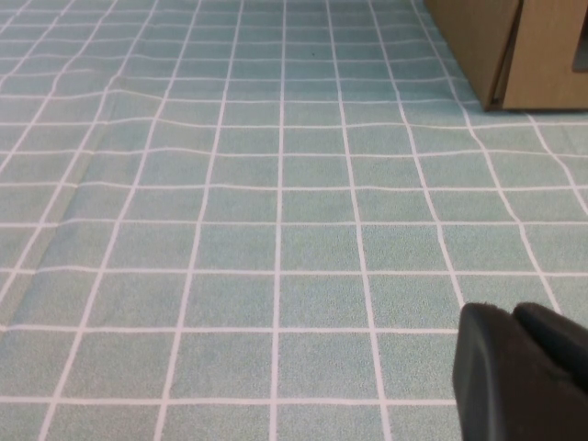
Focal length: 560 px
The real-world distance between the spot at pixel (x=326, y=277) and the spot at pixel (x=558, y=204) is approximately 159 millimeters.
The range from the camera to the spot at pixel (x=559, y=172) is 375 millimeters.
The camera sees the spot at pixel (x=398, y=338) at a depth of 272 millimeters.
The spot at pixel (x=344, y=166) is farther from the camera than the spot at pixel (x=326, y=277) by 82 millimeters.
